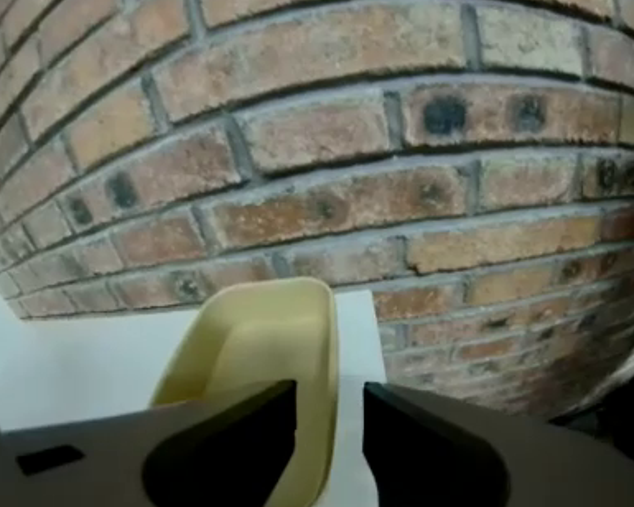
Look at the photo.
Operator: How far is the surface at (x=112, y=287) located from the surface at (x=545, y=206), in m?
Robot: 0.503
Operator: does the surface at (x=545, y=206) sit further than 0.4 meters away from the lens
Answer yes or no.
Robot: no
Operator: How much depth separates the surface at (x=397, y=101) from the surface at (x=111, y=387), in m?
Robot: 0.038
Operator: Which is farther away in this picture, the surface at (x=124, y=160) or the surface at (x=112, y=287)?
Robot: surface at (x=112, y=287)
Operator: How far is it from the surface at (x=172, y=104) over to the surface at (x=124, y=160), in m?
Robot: 0.073
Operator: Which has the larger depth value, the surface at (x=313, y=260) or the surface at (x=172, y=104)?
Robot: surface at (x=313, y=260)
